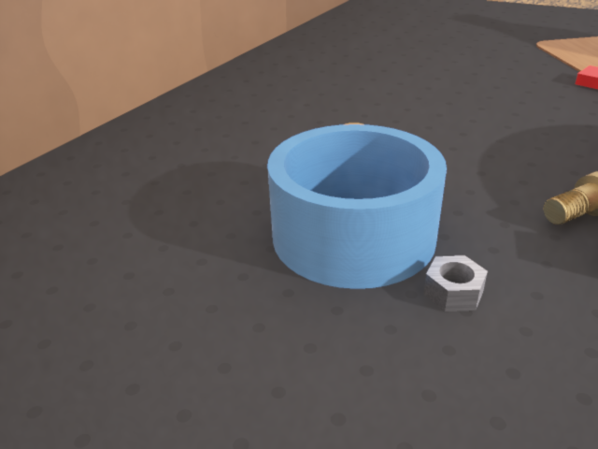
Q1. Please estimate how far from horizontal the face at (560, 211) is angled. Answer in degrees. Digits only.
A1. 89

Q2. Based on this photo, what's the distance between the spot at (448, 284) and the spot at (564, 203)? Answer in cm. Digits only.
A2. 9.8

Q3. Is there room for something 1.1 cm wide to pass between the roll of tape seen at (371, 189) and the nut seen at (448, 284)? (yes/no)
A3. no

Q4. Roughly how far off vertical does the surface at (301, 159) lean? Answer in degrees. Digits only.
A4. 0

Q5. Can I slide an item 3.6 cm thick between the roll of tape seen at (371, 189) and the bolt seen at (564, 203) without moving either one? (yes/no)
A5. yes

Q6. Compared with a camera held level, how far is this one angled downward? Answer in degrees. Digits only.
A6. 34

